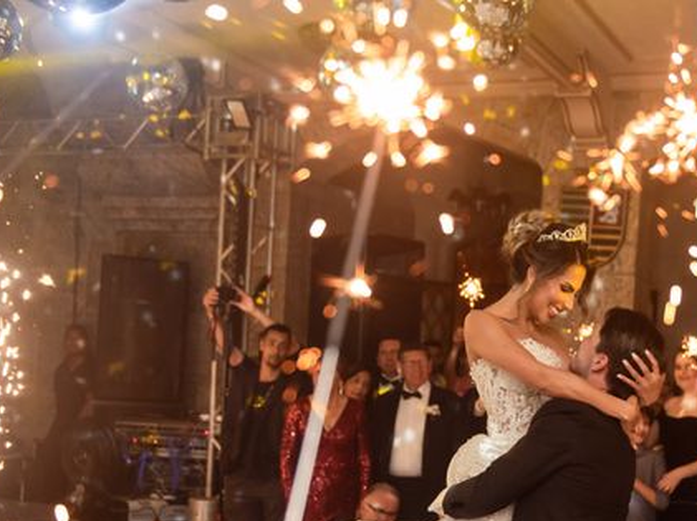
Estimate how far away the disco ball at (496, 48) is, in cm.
505.9
